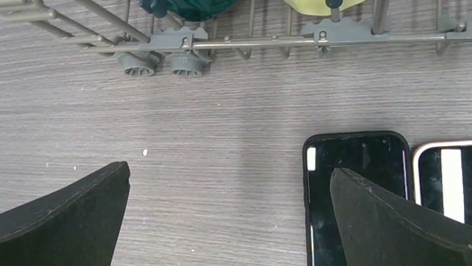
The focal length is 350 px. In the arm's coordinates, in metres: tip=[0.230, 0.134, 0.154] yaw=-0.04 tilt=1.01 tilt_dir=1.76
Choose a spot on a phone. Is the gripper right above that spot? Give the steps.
Phone: at (378, 155)
Going straight down, the gripper lands at: (288, 172)
Error right in the image ~ 0.067 m
Error up in the image ~ 0.013 m
Image right, in the arm's axes = (cos(yaw), sin(yaw)) = (cos(-0.04), sin(-0.04)) = (0.999, -0.040)
Image up, in the arm's axes = (-sin(yaw), cos(yaw)) = (0.040, 0.999)
Move = error right * image right + error up * image up = 0.067 * (0.999, -0.040) + 0.013 * (0.040, 0.999) = (0.067, 0.010) m
Target = tip + move = (0.230, 0.134) + (0.067, 0.010) = (0.297, 0.144) m
Distance to move = sqrt(0.067**2 + 0.010**2) = 0.068 m
Lined up (within 0.02 m)? 0.068 >= 0.02, so no
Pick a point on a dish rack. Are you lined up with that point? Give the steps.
Dish rack: at (188, 47)
Going straight down, the gripper lands at: (288, 172)
Error right in the image ~ -0.049 m
Error up in the image ~ 0.079 m
Image right, in the arm's axes = (cos(yaw), sin(yaw)) = (cos(-0.04), sin(-0.04)) = (0.999, -0.040)
Image up, in the arm's axes = (-sin(yaw), cos(yaw)) = (0.040, 0.999)
Move = error right * image right + error up * image up = -0.049 * (0.999, -0.040) + 0.079 * (0.040, 0.999) = (-0.046, 0.081) m
Target = tip + move = (0.230, 0.134) + (-0.046, 0.081) = (0.184, 0.215) m
Distance to move = sqrt((-0.046)**2 + 0.081**2) = 0.093 m
Lined up (within 0.02 m)? 0.093 >= 0.02, so no
